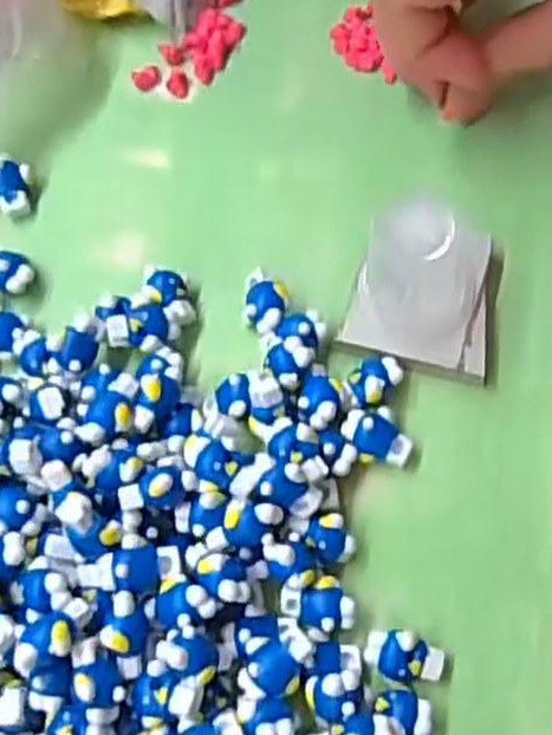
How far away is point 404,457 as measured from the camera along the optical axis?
0.833 feet

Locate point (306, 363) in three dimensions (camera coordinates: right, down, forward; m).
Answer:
(0.010, -0.001, 0.258)

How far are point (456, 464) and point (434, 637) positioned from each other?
0.171 feet

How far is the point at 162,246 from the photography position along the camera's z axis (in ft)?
0.971

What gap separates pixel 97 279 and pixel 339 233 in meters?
0.084

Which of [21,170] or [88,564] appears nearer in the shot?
[88,564]

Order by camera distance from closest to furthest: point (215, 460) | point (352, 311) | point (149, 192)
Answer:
1. point (215, 460)
2. point (352, 311)
3. point (149, 192)

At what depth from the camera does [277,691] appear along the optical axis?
8.71 inches

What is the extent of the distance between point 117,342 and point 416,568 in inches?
4.60

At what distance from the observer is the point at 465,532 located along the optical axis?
0.243 meters

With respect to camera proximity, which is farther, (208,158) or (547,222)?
(208,158)

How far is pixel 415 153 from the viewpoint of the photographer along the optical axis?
11.92 inches

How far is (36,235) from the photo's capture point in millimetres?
306

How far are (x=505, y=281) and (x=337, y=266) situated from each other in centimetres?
5.6

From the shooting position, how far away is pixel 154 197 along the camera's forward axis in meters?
0.304

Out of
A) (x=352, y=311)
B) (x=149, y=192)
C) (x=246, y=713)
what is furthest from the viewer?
(x=149, y=192)

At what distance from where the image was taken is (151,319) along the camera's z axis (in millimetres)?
272

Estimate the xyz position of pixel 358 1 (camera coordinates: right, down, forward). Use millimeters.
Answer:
(32, -137, 329)

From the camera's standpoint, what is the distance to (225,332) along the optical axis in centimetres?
28.3

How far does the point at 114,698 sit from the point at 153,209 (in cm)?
16.4

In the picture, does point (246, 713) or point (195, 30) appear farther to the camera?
point (195, 30)

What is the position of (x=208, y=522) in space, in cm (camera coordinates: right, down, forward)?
(-1.9, 4.5, 23.9)

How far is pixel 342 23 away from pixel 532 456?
0.183m
